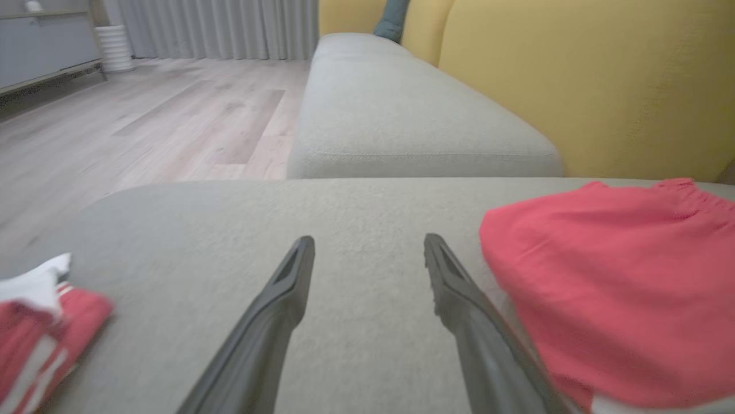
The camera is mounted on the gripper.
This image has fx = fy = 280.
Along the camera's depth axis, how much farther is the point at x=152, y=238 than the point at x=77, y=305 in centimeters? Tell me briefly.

Estimated 7.9 centimeters.

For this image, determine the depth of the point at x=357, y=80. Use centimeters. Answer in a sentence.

That's 80.0 centimeters.

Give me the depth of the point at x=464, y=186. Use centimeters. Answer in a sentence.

I'd estimate 34.3 centimeters.

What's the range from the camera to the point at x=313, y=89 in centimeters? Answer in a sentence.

It's 80.5 centimeters away.

